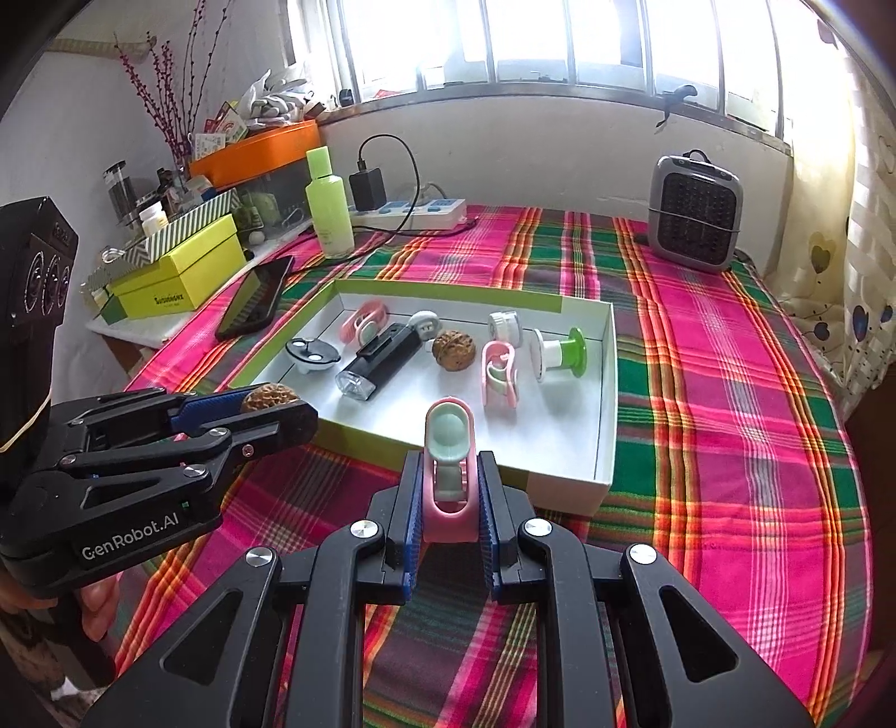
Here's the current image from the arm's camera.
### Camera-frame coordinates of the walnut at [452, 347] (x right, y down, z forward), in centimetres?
(0.5, -1.9, 23.0)

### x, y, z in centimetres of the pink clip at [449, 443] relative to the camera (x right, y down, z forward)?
(0.1, 2.3, 11.3)

